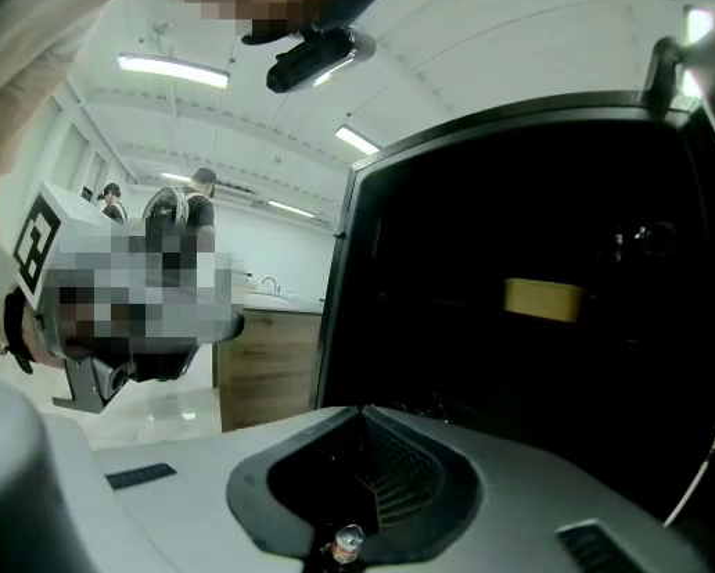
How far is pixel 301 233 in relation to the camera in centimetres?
593.7

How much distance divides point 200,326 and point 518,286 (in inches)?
12.69

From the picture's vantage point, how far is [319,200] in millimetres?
5184

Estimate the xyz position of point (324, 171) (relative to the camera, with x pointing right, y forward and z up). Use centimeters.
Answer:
(-61.2, 368.0, 215.9)

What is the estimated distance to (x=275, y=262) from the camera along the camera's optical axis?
5606 mm

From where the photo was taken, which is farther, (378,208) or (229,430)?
(229,430)

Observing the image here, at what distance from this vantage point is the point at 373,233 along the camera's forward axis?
0.915ft

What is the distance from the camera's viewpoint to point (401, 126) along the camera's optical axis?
2.242 m

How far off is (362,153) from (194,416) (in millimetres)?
3651

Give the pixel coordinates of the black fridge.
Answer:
[546, 201]

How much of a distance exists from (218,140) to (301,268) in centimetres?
381.1

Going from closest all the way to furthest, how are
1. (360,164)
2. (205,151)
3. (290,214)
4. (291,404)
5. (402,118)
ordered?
(360,164) → (291,404) → (402,118) → (205,151) → (290,214)

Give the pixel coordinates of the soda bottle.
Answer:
(345, 545)

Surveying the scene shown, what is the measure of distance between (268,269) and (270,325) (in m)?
5.209

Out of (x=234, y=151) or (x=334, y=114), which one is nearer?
(x=334, y=114)

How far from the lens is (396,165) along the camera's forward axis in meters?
0.224

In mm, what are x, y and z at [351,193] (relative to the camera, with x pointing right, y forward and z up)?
(-9, 273, 126)

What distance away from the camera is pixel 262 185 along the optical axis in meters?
4.266

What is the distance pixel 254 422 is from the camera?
2.520 ft
